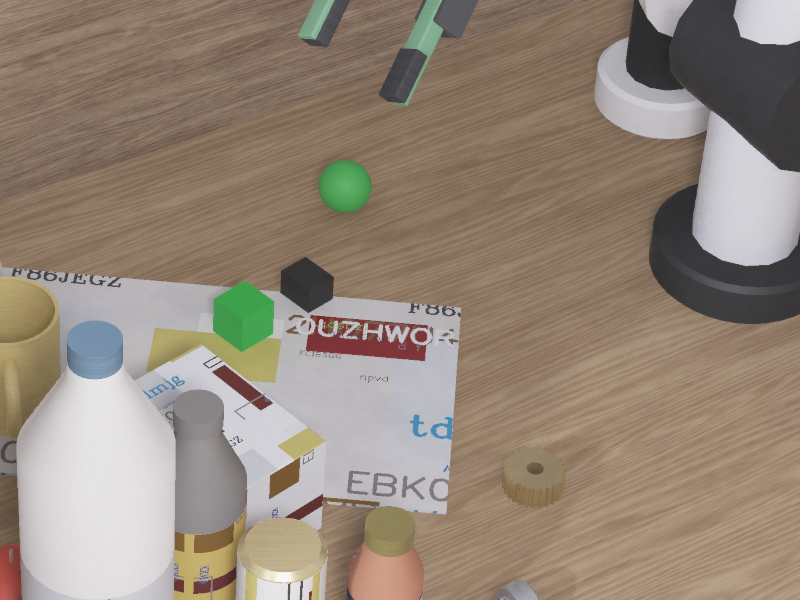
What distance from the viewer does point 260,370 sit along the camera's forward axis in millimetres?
1941

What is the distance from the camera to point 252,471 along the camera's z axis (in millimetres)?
1749

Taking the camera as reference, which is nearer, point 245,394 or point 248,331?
point 245,394

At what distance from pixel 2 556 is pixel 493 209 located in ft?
1.789

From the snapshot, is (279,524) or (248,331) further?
(248,331)

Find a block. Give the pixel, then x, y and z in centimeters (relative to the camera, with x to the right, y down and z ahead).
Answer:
(307, 284), at (-6.6, -1.1, 198.2)

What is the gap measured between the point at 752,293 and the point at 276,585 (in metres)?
0.526

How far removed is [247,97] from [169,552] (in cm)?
203.0

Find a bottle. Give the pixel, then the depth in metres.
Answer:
(96, 482), 1.506 metres

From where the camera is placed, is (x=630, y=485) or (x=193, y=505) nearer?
(x=193, y=505)

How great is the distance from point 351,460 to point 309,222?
0.259 metres

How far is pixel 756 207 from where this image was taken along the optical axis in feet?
6.479

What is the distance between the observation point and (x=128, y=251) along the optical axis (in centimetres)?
203.4

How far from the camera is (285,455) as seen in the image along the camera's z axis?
176.2 cm

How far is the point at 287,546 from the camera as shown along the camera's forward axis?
1.628m

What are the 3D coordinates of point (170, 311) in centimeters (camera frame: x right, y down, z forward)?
(-16.4, 0.8, 198.2)

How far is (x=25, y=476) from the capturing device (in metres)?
1.524

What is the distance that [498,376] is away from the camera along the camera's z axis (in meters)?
1.955

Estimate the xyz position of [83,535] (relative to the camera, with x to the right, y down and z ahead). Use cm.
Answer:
(-17.4, 12.9, 152.5)
